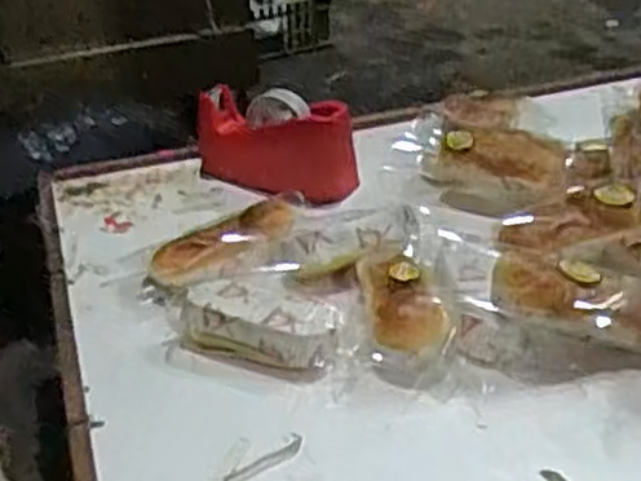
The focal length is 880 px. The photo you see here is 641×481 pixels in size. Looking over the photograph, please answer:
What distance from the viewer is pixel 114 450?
2.225ft

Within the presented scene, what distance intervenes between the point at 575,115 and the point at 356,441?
0.565m

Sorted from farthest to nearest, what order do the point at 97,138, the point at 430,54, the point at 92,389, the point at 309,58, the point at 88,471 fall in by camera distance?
the point at 430,54, the point at 309,58, the point at 97,138, the point at 92,389, the point at 88,471

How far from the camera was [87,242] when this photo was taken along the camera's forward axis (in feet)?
3.155

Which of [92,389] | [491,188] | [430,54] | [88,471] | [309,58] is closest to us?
[88,471]

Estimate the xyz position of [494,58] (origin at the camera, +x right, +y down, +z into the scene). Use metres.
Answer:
(0.436, -0.456, 2.213)

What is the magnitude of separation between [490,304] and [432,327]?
0.170ft

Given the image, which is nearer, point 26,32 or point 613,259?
point 613,259

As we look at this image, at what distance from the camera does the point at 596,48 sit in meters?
2.181

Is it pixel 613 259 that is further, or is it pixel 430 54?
pixel 430 54

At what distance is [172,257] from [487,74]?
1.471 meters

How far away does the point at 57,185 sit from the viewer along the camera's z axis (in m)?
1.087

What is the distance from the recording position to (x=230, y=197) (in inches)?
42.79

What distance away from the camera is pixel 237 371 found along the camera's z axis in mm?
744

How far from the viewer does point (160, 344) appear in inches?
30.85

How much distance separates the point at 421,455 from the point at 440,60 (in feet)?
5.622

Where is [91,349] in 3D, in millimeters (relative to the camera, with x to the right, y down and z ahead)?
(-205, 98, 783)

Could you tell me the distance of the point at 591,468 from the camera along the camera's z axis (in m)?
0.633

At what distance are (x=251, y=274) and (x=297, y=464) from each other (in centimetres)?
25.6

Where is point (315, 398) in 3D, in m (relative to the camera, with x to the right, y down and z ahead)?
(-0.004, 0.128, 0.709)

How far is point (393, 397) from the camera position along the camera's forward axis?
27.96 inches

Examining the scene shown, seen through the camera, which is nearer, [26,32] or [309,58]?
[26,32]

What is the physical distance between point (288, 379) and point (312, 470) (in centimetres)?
10.3
